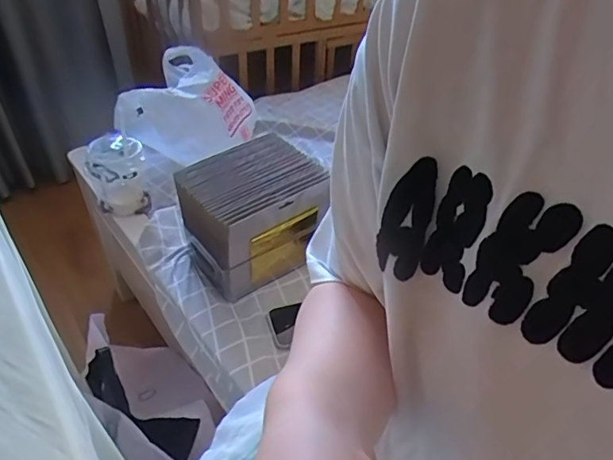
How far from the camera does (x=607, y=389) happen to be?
227 mm

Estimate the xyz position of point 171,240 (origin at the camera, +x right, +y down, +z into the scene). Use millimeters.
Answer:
(-235, 19, 865)

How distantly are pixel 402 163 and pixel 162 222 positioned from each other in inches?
26.80

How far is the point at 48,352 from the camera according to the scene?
0.902 ft

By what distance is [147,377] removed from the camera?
2.982 ft

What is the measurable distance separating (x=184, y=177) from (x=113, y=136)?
0.25 m

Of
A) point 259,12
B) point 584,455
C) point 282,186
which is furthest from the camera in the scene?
point 259,12

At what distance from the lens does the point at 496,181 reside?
0.780ft

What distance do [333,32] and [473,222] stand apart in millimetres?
1550

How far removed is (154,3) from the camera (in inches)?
66.92

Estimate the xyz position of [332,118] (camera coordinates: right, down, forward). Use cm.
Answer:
(6.5, -28.1, 125.7)

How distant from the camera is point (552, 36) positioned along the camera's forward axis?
0.21m

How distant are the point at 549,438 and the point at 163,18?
169.1 cm

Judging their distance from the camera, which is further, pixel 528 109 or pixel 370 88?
pixel 370 88

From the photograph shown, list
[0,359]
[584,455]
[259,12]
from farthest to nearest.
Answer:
1. [259,12]
2. [0,359]
3. [584,455]

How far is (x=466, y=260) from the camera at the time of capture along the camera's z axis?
25.8cm

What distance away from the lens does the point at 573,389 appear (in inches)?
9.36

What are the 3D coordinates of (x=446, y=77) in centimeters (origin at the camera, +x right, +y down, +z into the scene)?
(6.7, -7.3, 24.0)

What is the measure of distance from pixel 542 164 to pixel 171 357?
34.81 inches

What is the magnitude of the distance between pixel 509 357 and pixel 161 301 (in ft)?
2.10

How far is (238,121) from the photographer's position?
3.541ft

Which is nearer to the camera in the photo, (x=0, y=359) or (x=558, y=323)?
(x=558, y=323)

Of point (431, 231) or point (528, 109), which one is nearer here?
point (528, 109)
